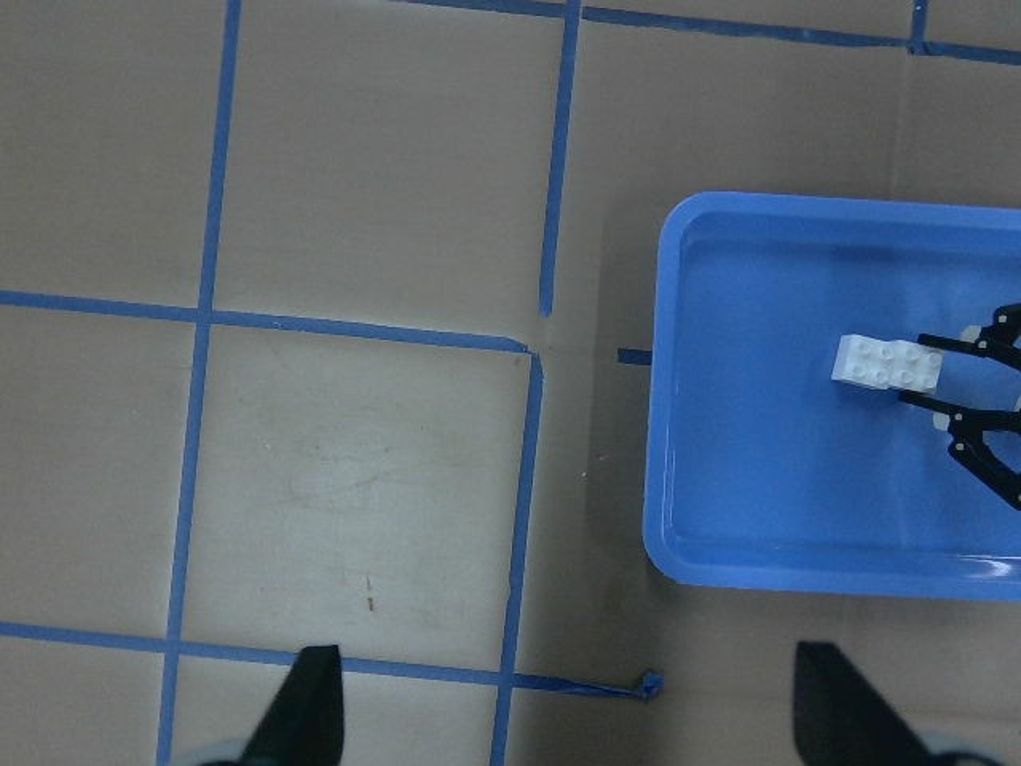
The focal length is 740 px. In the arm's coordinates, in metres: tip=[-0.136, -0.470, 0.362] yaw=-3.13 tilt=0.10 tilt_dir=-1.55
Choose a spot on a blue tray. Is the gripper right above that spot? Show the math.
Blue tray: pixel (792, 479)
Going straight down, the gripper lands at: (533, 462)
Gap right in the picture ≈ 0.184 m
Gap up in the picture ≈ -0.014 m
Picture right, in the arm's axes = (cos(yaw), sin(yaw)) = (cos(-3.13), sin(-3.13)) = (-1.000, -0.012)
Picture up, in the arm's axes = (-sin(yaw), cos(yaw)) = (0.012, -1.000)
Move = gap right · picture right + gap up · picture up = 0.184 · (-1.000, -0.012) + (-0.014) · (0.012, -1.000) = (-0.184, 0.012) m
Goal = tip + move = (-0.136, -0.470) + (-0.184, 0.012) = (-0.320, -0.458) m
Length of the move = √((-0.184)² + 0.012²) = 0.184 m
Lined up (within 0.02 m)? 0.184 ≥ 0.02, so no
